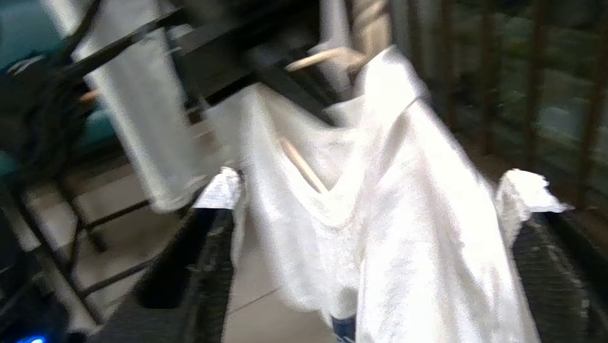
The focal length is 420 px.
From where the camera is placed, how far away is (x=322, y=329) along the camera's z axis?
3.565 ft

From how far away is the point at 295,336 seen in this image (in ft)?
3.589

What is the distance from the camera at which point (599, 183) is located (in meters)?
0.734

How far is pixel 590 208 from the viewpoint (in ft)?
2.473
